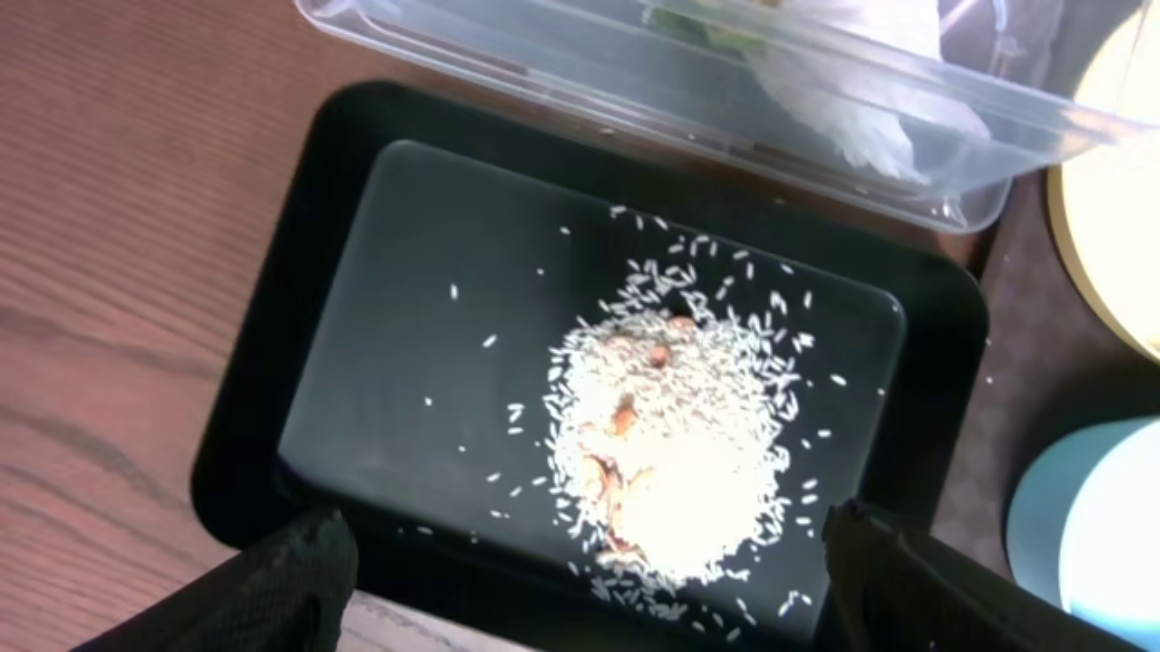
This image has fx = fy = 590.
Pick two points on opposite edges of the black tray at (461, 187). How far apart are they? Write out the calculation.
True span ≈ 27.3 cm
Edges: (255, 296), (932, 513)
Span in the image = √((932 − 255)² + (513 − 296)²) = 711 px
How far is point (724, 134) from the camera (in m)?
0.26
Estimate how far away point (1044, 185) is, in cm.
26.1
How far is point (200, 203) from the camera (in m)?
0.27
